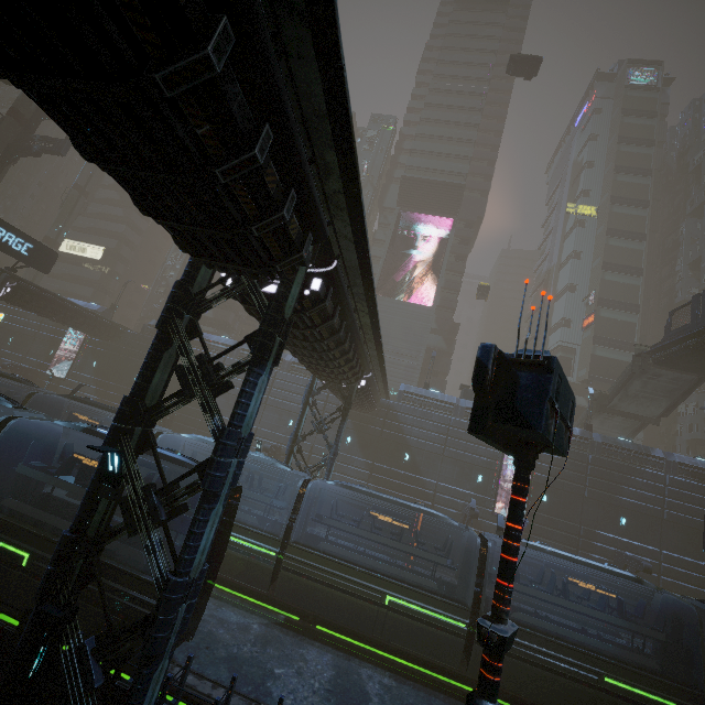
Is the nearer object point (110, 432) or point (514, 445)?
point (514, 445)

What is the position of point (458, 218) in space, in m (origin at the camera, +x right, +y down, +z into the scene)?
(16.58, -20.87, 54.97)

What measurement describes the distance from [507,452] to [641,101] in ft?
274

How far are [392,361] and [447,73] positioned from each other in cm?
4715

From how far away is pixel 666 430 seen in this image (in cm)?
5594

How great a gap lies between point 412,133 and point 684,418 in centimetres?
6215

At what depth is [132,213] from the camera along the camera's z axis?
60125 millimetres

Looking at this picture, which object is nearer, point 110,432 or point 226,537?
point 110,432

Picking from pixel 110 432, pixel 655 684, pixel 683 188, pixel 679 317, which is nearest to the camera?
pixel 110 432

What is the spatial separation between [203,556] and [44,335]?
156 ft

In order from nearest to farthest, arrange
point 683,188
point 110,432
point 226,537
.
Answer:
1. point 110,432
2. point 226,537
3. point 683,188

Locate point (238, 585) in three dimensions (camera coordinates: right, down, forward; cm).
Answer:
(-525, 1073, 1623)

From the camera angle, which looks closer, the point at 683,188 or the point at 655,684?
the point at 655,684

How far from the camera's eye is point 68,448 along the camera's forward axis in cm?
1316

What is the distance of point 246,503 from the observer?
18766 millimetres

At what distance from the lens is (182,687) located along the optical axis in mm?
8359

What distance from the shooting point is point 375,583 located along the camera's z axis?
1488cm

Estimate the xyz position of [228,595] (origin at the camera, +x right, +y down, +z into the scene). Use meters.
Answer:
(-5.67, 11.11, 16.12)

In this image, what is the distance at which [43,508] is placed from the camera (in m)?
12.3

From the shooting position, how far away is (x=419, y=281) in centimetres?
7081

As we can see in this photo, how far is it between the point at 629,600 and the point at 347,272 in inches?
1393

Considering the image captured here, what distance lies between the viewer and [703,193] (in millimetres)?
58594

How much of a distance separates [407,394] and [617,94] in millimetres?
71178
